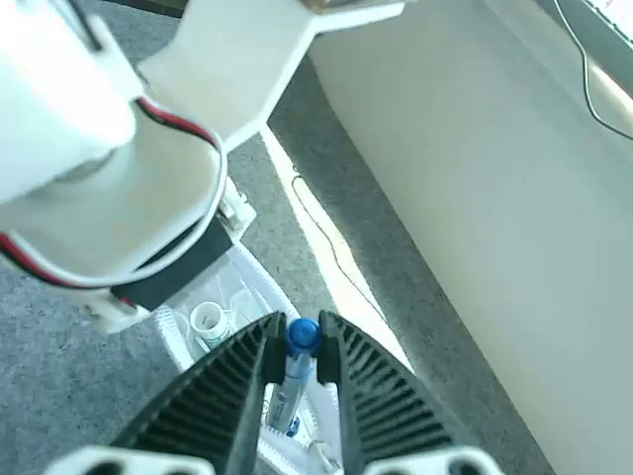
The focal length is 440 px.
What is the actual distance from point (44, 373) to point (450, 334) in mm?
382

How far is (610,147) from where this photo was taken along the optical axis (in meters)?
0.381

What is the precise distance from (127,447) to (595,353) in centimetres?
44.5

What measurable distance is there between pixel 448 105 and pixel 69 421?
459 millimetres

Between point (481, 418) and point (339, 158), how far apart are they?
34.9cm

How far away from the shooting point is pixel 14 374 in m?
0.280

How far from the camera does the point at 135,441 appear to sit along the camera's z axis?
7.7 centimetres

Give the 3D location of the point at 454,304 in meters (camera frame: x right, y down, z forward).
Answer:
(0.150, 0.078, 0.527)

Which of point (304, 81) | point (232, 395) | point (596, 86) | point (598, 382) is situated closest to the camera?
point (232, 395)

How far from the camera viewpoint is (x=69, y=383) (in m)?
0.292

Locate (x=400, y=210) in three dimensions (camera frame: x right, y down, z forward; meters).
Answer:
(0.094, -0.036, 0.581)

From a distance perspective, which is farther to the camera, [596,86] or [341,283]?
[341,283]

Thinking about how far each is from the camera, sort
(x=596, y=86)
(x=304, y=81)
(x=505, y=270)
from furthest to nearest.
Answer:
(x=304, y=81) > (x=505, y=270) > (x=596, y=86)

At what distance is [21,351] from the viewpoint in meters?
0.289

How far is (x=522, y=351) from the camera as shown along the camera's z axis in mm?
468

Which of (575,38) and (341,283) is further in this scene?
(341,283)

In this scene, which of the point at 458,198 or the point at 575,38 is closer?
the point at 575,38

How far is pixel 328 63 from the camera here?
0.660 meters

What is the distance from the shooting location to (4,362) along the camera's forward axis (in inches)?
11.04

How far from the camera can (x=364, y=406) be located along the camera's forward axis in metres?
0.091

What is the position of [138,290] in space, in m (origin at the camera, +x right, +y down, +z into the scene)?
(-0.081, 0.023, 0.192)

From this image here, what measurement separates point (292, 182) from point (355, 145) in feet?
0.498
